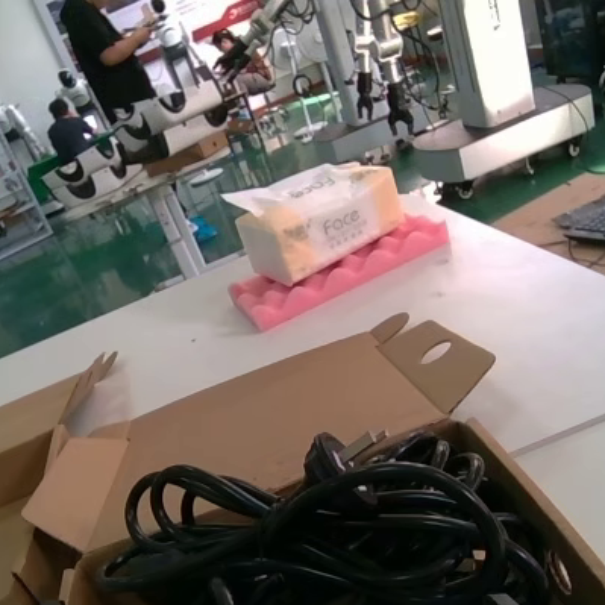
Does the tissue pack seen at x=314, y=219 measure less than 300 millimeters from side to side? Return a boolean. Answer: true
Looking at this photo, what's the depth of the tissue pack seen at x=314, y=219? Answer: The tissue pack seen at x=314, y=219 sits about 59.2 centimeters away.
